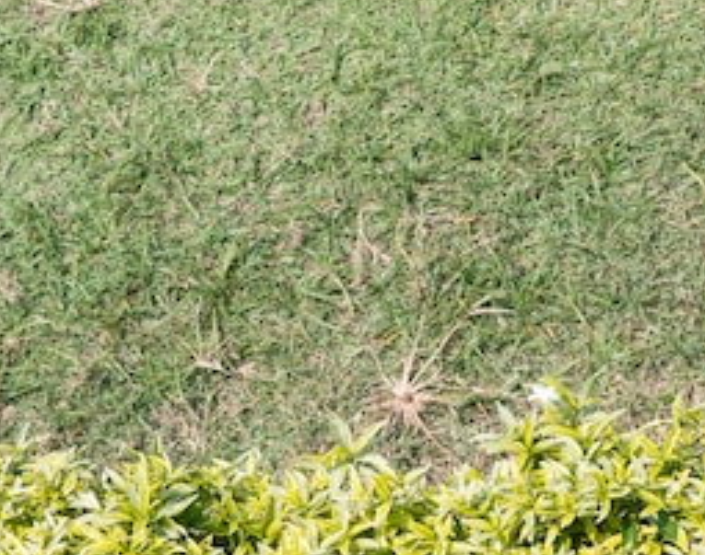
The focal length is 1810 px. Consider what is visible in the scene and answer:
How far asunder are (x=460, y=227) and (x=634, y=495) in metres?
1.11

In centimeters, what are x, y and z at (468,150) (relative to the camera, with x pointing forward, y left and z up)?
(391, -25, 27)

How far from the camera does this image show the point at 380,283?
12.2ft

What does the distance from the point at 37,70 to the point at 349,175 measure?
2.49 feet

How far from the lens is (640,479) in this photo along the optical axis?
110 inches

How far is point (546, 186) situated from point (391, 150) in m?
0.35

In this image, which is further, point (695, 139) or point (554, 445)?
point (695, 139)

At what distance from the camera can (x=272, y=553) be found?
2.76m

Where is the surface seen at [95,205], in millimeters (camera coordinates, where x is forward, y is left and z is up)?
(3886, 536, 150)

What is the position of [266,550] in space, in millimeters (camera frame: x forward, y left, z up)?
(2781, 130, -418)

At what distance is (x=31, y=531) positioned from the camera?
2875 mm

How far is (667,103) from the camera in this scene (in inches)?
155

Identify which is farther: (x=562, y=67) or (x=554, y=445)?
(x=562, y=67)

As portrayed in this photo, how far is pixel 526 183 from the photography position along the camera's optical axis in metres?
3.85

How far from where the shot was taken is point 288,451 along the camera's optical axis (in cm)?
357

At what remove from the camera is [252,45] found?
4118 mm

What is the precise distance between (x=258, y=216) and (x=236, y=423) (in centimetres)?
48

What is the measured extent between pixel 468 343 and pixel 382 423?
0.25 m

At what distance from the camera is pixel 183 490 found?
288cm

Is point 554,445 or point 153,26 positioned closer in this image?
point 554,445

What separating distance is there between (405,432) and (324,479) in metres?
0.63
